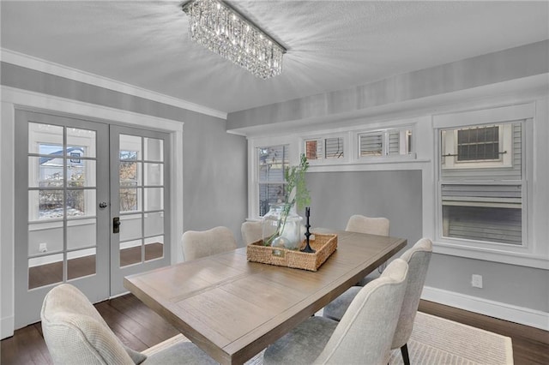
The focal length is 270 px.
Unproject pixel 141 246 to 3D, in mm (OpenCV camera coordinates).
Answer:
(-1672, 806, 3434)

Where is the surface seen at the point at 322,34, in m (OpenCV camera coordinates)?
(0.36, -1.11, 2.04)

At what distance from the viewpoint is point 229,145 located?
14.6 ft

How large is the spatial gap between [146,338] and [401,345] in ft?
6.82

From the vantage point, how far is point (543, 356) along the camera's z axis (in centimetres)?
213

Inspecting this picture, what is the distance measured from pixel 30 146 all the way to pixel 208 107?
211cm

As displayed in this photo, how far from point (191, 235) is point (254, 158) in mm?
2777

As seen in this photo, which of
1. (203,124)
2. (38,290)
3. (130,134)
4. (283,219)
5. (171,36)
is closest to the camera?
(283,219)

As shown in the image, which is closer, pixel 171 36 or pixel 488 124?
pixel 171 36

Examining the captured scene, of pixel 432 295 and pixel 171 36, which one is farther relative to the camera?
pixel 432 295

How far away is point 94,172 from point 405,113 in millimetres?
3611

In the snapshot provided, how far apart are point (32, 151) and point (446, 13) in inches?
143

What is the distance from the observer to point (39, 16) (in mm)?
1843

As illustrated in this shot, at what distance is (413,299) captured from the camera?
1.53 metres

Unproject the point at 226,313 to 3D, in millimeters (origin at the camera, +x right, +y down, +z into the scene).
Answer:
(-191, 524, 1090)

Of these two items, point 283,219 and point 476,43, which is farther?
point 476,43

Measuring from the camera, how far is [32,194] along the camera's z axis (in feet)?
8.48

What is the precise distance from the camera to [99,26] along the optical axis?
1.96m

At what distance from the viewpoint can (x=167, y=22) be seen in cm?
191

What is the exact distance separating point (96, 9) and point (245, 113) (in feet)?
8.12

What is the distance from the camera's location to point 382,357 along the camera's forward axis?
1092mm

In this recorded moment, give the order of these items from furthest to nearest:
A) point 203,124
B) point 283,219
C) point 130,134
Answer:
point 203,124 → point 130,134 → point 283,219

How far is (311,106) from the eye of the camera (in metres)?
3.49
